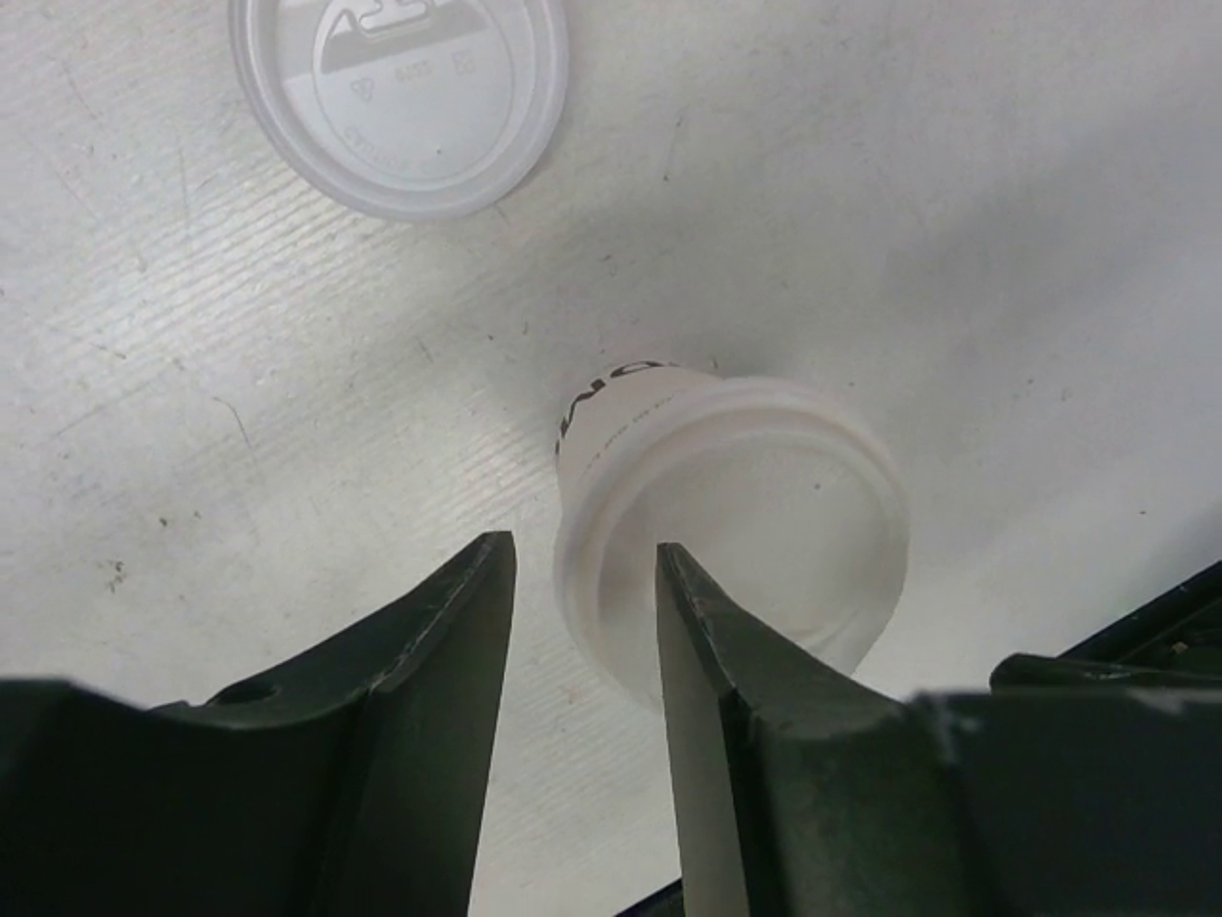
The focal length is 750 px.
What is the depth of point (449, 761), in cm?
9.6
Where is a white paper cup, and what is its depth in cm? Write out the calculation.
Position in the image: (753, 472)
Endpoints: (561, 531), (908, 543)
Size in pixels = √((908 − 561)² + (543 − 531)²) = 347 px
Physical size ≈ 8.4 cm
Distance from the camera = focal length × physical size ÷ size in pixels = 750 × 8.4 ÷ 347 = 18.2 cm
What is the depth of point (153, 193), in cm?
22.9
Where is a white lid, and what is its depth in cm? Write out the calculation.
Position in the image: (413, 109)
Endpoints: (254, 109), (560, 109)
Size in pixels = 560 − 254 = 306 px
Physical size ≈ 8.8 cm
Distance from the camera = focal length × physical size ÷ size in pixels = 750 × 8.8 ÷ 306 = 21.6 cm
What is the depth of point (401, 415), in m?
0.266
